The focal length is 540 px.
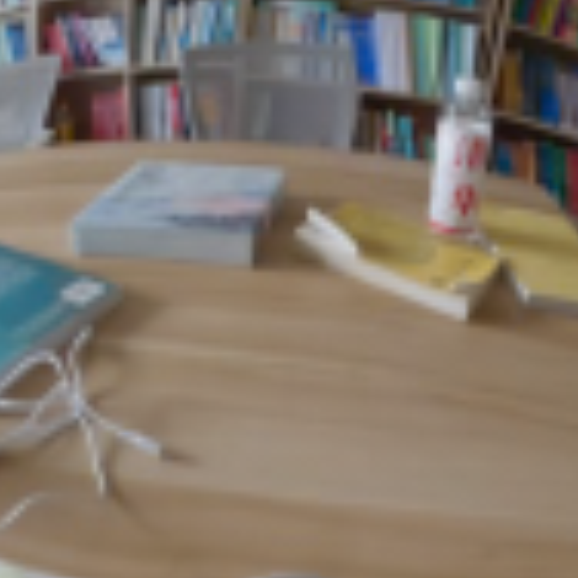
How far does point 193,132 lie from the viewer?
1412 mm

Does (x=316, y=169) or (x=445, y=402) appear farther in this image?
(x=316, y=169)

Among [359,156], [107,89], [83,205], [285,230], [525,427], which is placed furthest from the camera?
[107,89]

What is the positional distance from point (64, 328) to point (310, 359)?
0.22 m

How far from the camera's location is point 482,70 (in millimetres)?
1712

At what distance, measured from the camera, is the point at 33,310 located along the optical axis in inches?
18.58

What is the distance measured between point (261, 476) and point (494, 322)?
0.31 m

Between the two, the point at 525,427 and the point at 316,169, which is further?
the point at 316,169

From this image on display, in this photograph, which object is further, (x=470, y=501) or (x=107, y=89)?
(x=107, y=89)

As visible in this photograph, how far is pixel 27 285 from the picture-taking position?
1.680 feet

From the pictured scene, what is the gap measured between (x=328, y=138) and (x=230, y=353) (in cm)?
116.6

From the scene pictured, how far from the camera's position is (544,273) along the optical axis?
1.988 feet

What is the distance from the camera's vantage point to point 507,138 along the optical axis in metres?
1.87

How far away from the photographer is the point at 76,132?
2.07m

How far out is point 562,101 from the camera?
174.3 cm

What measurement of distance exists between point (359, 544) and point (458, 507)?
0.08m

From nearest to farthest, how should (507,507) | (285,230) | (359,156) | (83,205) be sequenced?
(507,507)
(285,230)
(83,205)
(359,156)

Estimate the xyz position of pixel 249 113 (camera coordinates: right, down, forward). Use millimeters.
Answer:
(-113, -495, 1441)

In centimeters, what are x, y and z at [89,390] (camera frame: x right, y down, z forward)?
(-16.2, 7.4, 40.8)

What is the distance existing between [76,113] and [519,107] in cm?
169.9

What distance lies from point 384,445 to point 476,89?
434 millimetres

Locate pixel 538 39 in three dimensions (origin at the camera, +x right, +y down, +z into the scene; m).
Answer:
(0.847, -0.965, 1.635)

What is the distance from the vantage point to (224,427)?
1.245ft
